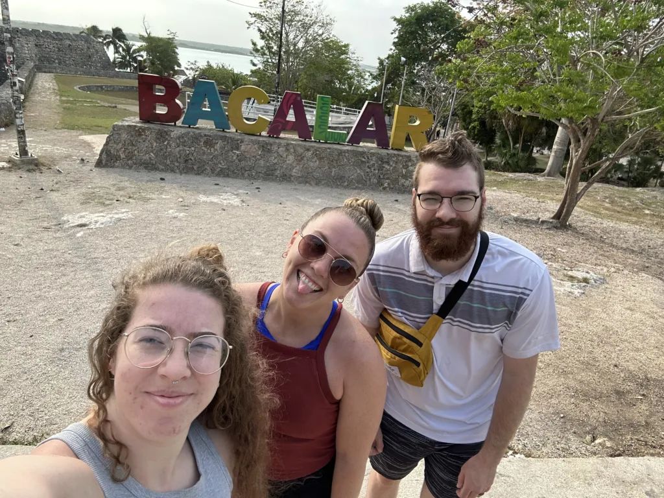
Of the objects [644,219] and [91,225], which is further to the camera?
[644,219]

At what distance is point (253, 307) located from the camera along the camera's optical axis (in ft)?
5.46

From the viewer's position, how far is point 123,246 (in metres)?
5.68

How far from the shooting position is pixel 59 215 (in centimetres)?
654

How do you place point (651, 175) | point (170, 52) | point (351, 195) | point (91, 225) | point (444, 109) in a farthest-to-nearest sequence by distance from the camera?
point (170, 52)
point (444, 109)
point (651, 175)
point (351, 195)
point (91, 225)

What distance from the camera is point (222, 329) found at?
1.23 m

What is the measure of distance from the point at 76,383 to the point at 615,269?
296 inches

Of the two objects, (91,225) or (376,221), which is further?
(91,225)

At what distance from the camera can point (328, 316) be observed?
1.60 meters

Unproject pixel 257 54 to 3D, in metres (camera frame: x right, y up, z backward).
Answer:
(-5.88, 15.24, -34.56)

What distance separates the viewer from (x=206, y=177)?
10227mm

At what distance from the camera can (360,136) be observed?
11.4 m

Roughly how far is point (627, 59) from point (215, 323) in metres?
8.81

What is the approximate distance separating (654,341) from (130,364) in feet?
18.2

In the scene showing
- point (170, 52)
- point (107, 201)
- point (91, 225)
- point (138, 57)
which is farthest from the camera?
point (138, 57)

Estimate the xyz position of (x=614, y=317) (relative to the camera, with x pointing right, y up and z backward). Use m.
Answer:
(3.38, -0.82, -5.27)

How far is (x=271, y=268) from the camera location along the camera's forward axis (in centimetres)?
554

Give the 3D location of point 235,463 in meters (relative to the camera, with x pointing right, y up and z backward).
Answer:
(-0.30, -0.68, -1.38)

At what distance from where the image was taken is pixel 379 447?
2104 mm

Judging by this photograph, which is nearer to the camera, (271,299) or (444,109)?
(271,299)

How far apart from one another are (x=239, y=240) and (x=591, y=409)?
4693 millimetres

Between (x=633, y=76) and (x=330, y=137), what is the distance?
6.55 m

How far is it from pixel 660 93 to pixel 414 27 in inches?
1343
